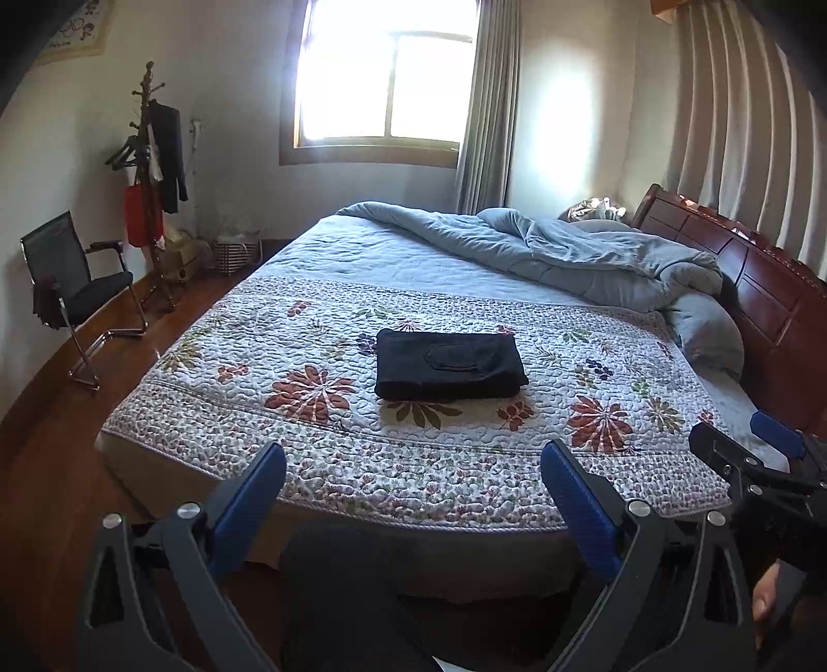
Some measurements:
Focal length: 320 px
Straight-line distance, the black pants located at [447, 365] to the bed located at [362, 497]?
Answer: 12.7 inches
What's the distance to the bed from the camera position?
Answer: 17.3 inches
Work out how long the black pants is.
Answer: 12.2 inches
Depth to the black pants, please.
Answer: 25.8 inches
